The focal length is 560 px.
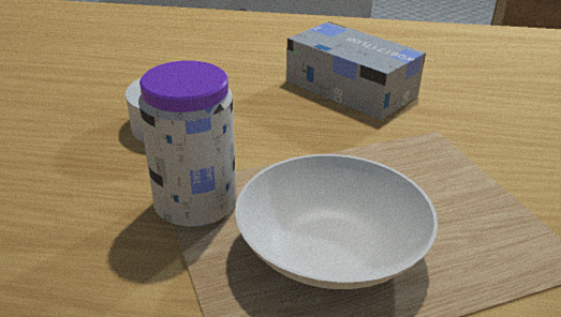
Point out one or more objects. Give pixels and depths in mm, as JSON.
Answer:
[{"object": "jar", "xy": [189, 141], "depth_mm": 489}, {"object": "box", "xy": [354, 69], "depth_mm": 732}, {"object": "bowl", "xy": [336, 221], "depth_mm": 554}]

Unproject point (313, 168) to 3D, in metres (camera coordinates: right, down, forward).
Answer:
(0.035, 0.011, 0.576)

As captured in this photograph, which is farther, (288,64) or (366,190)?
(288,64)

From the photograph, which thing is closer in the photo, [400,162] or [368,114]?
[400,162]

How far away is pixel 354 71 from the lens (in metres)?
0.73

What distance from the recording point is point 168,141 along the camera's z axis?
49.0cm

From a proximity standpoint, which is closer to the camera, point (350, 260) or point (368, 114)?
point (350, 260)

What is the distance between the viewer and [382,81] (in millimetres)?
710

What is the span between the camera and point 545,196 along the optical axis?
0.60 metres

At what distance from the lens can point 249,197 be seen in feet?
1.73

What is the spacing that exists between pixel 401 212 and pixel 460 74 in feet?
1.32

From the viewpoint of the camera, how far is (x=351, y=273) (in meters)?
0.49

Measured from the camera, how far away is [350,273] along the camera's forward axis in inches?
19.43

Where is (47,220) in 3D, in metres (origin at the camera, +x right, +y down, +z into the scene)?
(-0.234, 0.062, 0.559)

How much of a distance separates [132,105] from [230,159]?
0.638 ft

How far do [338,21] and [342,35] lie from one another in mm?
251

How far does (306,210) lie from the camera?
56.3 cm

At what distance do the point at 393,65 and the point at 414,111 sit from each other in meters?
0.08
